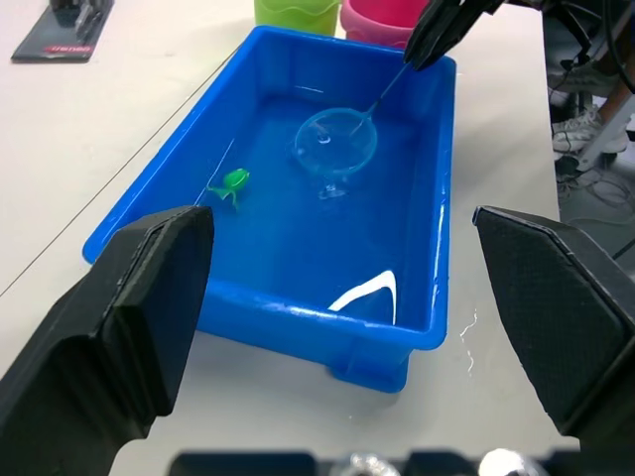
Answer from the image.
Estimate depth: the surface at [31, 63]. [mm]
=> roughly 442 millimetres
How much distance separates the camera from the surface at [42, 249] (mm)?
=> roughly 290 millimetres
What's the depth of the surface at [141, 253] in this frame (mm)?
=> roughly 66 millimetres
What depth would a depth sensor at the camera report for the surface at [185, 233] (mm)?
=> roughly 75 millimetres
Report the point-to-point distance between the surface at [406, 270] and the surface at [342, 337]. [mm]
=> roughly 90 millimetres
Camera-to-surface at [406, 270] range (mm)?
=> roughly 268 millimetres
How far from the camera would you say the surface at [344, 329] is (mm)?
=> roughly 190 millimetres
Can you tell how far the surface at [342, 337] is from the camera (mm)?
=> roughly 198 millimetres
